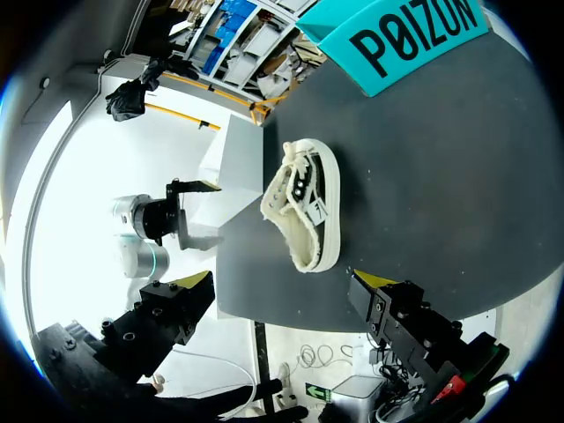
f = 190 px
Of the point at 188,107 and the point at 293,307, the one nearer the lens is the point at 293,307.
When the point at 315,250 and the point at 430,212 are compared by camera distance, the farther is the point at 315,250.
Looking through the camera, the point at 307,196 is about 29 cm away.
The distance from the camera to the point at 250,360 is 135 cm.
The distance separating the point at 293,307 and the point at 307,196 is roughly 23 cm.
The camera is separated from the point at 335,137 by 36 cm.
